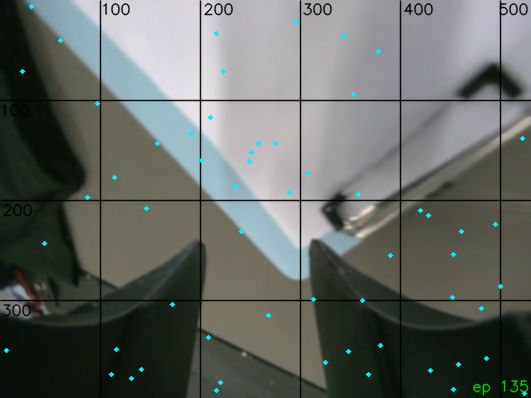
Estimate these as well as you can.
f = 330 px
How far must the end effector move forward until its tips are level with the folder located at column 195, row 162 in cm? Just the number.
7.7
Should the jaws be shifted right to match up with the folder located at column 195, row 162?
No
